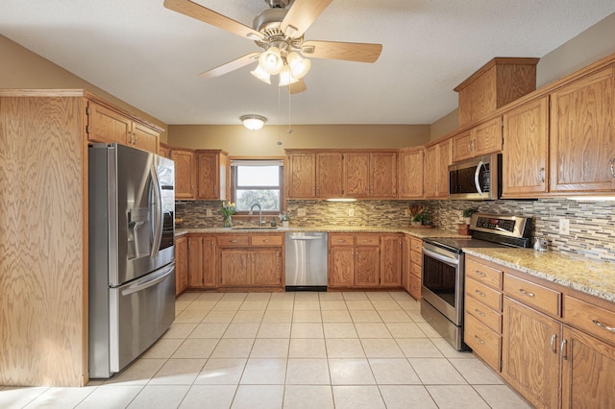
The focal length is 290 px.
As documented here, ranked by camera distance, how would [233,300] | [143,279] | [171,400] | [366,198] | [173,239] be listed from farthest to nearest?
[366,198] > [233,300] > [173,239] > [143,279] > [171,400]

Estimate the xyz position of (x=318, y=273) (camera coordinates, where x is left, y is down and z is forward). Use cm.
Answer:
(-16, 97, 411)

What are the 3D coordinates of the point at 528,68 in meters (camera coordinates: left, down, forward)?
(-1.91, -1.17, 2.51)

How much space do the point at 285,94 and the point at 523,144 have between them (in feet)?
7.72

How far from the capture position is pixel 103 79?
9.50ft

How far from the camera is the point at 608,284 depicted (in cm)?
139

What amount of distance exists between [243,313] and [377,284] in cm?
188

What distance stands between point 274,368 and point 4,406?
1683mm

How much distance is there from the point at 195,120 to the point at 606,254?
4.69 m

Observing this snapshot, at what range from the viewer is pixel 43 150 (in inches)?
77.7

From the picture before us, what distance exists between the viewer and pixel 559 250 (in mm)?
2254

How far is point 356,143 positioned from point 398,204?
1203 mm

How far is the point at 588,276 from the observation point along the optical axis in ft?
5.07

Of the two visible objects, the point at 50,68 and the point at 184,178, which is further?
the point at 184,178

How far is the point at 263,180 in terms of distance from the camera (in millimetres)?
4746

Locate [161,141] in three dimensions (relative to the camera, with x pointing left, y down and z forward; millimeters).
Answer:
(2199, -951, 4387)

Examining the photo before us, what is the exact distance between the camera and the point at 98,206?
2.03 m

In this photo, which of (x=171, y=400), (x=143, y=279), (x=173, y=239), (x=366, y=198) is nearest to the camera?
(x=171, y=400)

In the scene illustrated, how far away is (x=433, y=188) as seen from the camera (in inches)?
149

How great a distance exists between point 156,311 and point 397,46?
300 centimetres

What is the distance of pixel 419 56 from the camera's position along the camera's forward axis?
8.01ft

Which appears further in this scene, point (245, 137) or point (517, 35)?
point (245, 137)

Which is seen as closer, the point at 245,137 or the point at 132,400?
the point at 132,400
